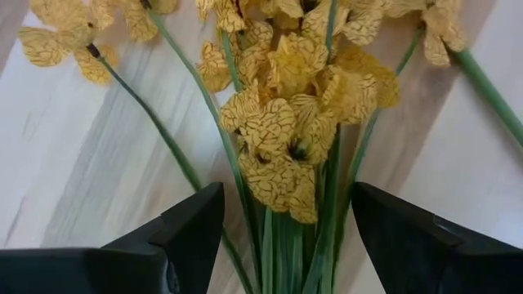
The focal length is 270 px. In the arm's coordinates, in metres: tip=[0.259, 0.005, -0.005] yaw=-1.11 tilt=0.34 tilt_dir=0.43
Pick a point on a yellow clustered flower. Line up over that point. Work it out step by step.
Yellow clustered flower: at (311, 92)
Going straight down, the gripper lands at: (288, 195)
Error right in the picture ~ 0.005 m
Error up in the picture ~ 0.038 m
Picture right, in the arm's axes = (cos(yaw), sin(yaw)) = (cos(-1.11), sin(-1.11)) = (0.445, -0.896)
Picture up, in the arm's axes = (-sin(yaw), cos(yaw)) = (0.896, 0.445)
Move = error right * picture right + error up * picture up = 0.005 * (0.445, -0.896) + 0.038 * (0.896, 0.445) = (0.036, 0.012) m
Target = tip + move = (0.259, 0.005) + (0.036, 0.012) = (0.295, 0.017) m
Length of the move = sqrt(0.036**2 + 0.012**2) = 0.038 m
Already lined up (within 0.02 m)? 0.038 >= 0.02, so no
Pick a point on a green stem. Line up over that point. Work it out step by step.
Green stem: at (471, 68)
Going straight down, the gripper lands at: (288, 195)
Error right in the picture ~ 0.078 m
Error up in the picture ~ 0.053 m
Picture right, in the arm's axes = (cos(yaw), sin(yaw)) = (cos(-1.11), sin(-1.11)) = (0.445, -0.896)
Picture up, in the arm's axes = (-sin(yaw), cos(yaw)) = (0.896, 0.445)
Move = error right * picture right + error up * picture up = 0.078 * (0.445, -0.896) + 0.053 * (0.896, 0.445) = (0.082, -0.046) m
Target = tip + move = (0.259, 0.005) + (0.082, -0.046) = (0.341, -0.041) m
Length of the move = sqrt(0.082**2 + (-0.046)**2) = 0.094 m
Already lined up (within 0.02 m)? 0.094 >= 0.02, so no
